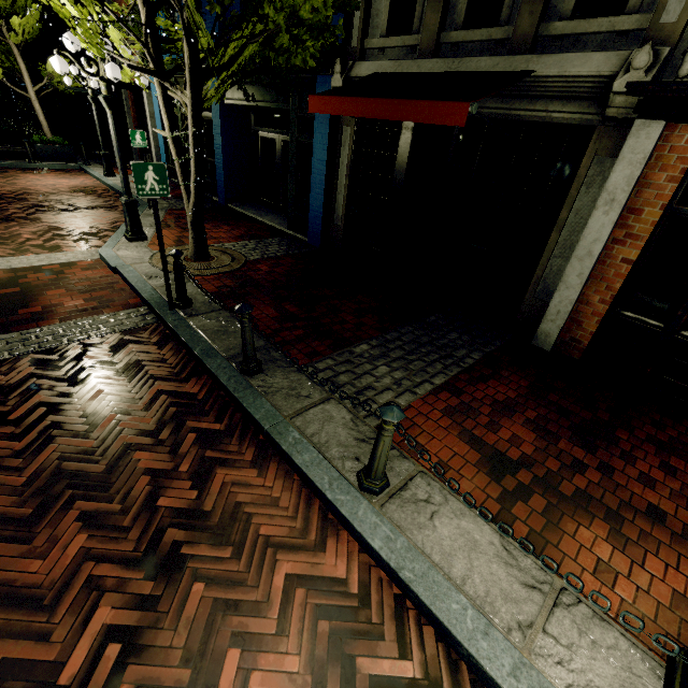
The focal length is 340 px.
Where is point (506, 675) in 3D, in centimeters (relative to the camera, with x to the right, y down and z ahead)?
(94, 191, 198)

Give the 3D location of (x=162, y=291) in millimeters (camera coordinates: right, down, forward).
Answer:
(-2968, -854, 5637)

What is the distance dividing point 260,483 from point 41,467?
1.85 meters

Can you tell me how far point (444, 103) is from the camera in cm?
416

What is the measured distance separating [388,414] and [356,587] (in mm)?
1218

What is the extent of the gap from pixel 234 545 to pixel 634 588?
2948 mm

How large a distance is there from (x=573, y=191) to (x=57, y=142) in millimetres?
19393

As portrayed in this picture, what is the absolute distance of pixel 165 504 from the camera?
276 cm

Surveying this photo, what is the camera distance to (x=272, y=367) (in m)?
4.24

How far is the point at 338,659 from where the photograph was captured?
6.81ft

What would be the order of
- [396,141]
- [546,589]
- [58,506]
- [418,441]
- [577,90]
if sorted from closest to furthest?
[546,589] → [58,506] → [418,441] → [577,90] → [396,141]

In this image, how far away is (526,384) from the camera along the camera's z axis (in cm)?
459

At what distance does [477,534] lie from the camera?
8.84 feet

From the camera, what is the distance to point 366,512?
2.74 metres

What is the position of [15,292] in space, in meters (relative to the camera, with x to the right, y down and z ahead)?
(-5.09, -0.79, 5.33)

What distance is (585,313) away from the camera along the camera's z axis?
16.7 feet

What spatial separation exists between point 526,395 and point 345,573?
3.16 meters

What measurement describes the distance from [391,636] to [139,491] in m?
2.19

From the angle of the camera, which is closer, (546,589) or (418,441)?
(546,589)

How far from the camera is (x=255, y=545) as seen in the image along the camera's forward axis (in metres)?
2.58

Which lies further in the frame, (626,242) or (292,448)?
(626,242)

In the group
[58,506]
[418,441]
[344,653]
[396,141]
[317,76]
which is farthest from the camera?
[317,76]

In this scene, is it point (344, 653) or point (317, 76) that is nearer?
point (344, 653)
